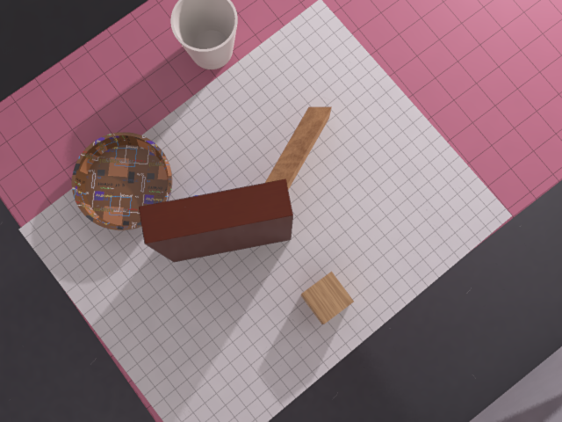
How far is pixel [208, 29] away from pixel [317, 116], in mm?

about 190 mm

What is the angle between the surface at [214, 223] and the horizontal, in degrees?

about 0°

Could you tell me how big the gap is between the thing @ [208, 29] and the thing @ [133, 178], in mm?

about 116 mm

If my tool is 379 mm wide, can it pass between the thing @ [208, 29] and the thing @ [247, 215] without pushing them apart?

no

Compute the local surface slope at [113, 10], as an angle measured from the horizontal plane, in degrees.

about 90°

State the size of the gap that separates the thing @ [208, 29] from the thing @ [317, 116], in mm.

about 121 mm

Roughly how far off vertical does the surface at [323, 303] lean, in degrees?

about 90°

